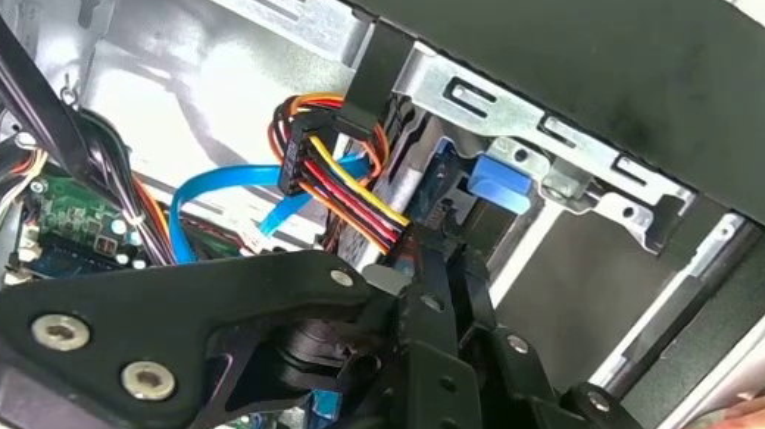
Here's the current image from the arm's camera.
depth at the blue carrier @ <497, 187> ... 15cm
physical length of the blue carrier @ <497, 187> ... 2cm
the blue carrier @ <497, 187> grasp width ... 1cm
